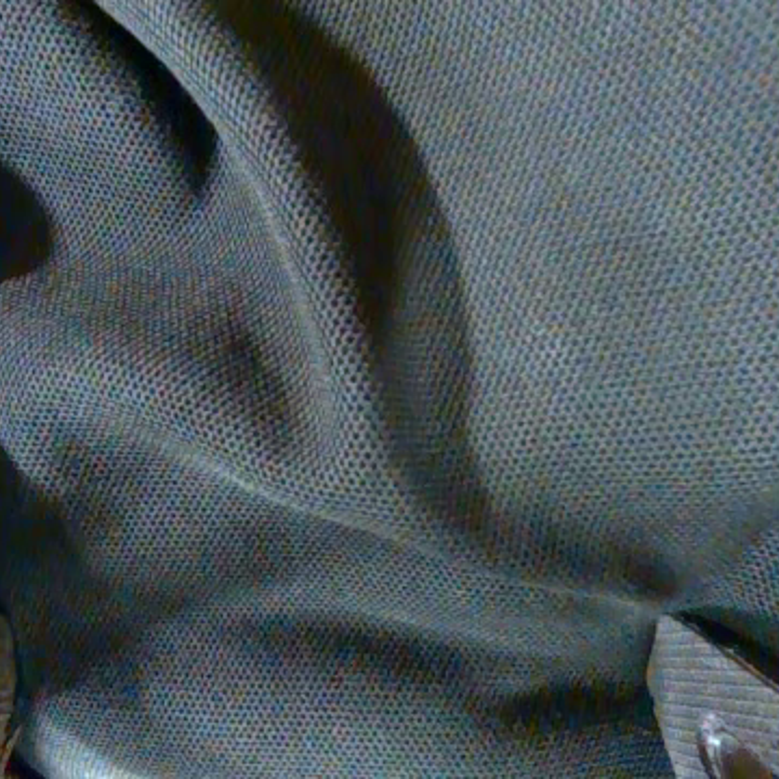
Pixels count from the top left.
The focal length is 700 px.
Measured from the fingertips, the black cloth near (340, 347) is 1.6 inches away.
